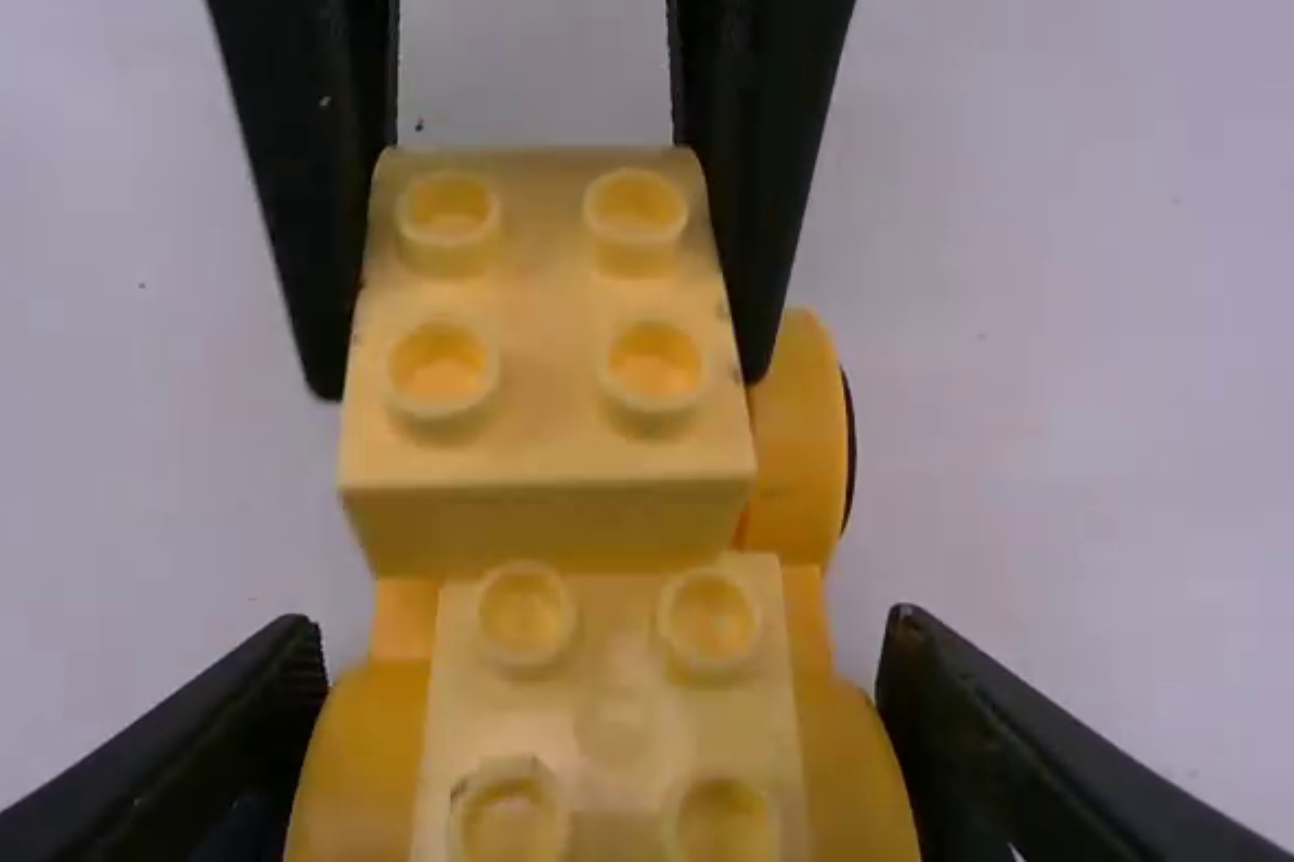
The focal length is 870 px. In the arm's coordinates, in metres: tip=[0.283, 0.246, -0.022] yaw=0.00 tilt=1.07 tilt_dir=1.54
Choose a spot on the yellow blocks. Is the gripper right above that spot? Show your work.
Yellow blocks: pixel (550, 469)
Where the gripper would land: (599, 660)
Gap right in the picture: about -0.006 m
Gap up in the picture: about 0.003 m
Picture right, in the arm's axes = (cos(yaw), sin(yaw)) = (cos(0.00), sin(0.00)) = (1.000, 0.000)
Picture up, in the arm's axes = (-sin(yaw), cos(yaw)) = (0.000, 1.000)
Move = gap right * picture right + gap up * picture up = -0.006 * (1.000, 0.000) + 0.003 * (0.000, 1.000) = (-0.006, 0.003) m
Goal = tip + move = (0.283, 0.246) + (-0.006, 0.003) = (0.277, 0.249) m
Length of the move = sqrt((-0.006)^2 + 0.003^2) = 0.007 m
Lined up (within 0.02 m)? 0.007 < 0.02, so yes
